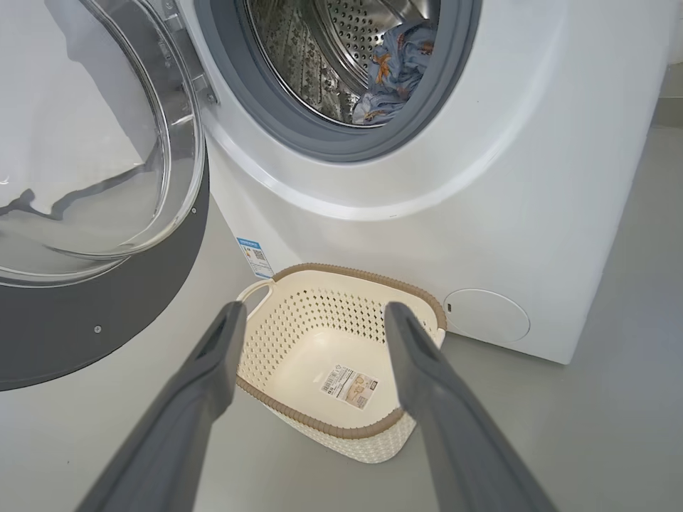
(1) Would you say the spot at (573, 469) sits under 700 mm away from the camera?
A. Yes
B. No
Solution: A
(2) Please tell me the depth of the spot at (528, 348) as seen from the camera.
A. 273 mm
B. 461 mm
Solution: B
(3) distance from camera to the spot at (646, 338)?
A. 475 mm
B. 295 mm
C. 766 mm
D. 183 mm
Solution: A
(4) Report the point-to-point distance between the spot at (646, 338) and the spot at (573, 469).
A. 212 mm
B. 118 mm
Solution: A
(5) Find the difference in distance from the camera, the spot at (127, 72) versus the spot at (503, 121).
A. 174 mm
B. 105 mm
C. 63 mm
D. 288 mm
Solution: C
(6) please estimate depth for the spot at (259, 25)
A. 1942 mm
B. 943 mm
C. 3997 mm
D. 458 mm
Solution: D
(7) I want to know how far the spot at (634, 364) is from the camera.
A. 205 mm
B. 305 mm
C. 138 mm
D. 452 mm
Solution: D
